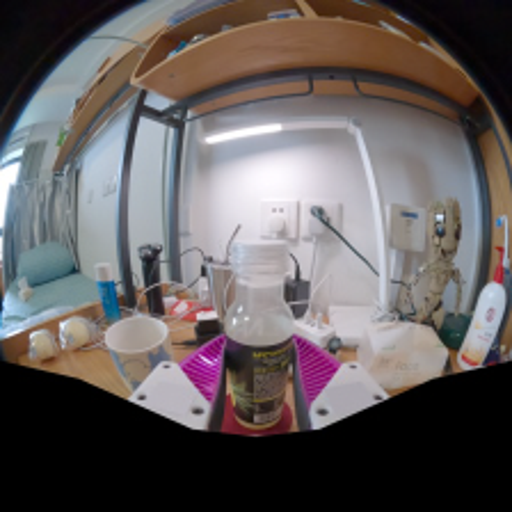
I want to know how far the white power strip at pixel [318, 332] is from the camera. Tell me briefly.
291 mm or so.
